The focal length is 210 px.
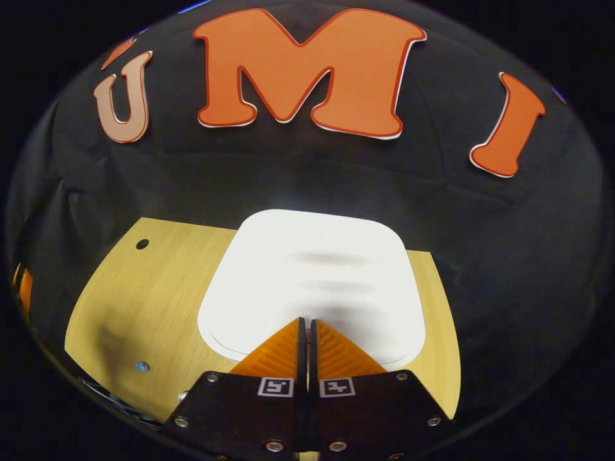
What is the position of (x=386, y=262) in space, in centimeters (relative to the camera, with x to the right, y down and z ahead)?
(9.6, 4.3, 23.3)

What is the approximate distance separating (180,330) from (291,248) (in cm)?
37.8

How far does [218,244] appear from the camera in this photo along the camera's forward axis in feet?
1.903

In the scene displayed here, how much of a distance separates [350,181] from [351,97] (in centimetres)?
19.2

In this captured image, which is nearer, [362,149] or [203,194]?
[362,149]

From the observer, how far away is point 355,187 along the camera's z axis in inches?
16.03

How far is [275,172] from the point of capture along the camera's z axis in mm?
397

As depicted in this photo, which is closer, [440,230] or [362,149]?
[362,149]

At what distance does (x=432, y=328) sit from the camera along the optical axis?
0.392m

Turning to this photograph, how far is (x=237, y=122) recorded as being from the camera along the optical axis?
0.967ft

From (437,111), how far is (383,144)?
129 millimetres

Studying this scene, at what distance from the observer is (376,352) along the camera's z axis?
14.0 cm

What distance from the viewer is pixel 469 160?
0.953 feet

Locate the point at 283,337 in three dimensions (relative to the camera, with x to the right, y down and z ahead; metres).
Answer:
(-0.015, 0.077, 0.113)

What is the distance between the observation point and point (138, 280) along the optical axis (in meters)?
0.430

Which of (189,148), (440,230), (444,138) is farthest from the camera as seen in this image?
(440,230)

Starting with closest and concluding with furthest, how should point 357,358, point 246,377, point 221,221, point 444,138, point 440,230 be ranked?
point 246,377 < point 357,358 < point 444,138 < point 440,230 < point 221,221

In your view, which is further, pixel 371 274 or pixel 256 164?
pixel 256 164

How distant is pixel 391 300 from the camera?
0.191 metres

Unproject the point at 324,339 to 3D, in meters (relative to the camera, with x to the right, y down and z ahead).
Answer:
(0.011, 0.078, 0.113)

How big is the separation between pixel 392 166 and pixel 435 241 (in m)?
0.323

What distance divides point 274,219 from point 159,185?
0.432m

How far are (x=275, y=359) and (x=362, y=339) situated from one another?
0.340 feet
